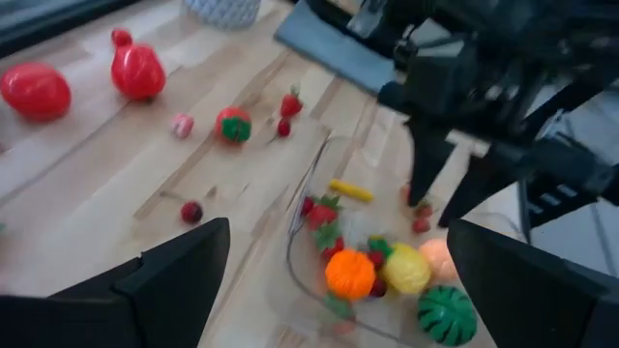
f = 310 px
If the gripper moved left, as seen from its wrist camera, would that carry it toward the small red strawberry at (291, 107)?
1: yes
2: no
1
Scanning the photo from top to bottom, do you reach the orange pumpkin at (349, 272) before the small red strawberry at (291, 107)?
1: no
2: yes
1
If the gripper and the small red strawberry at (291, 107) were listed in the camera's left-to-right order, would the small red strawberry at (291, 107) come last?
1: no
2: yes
1
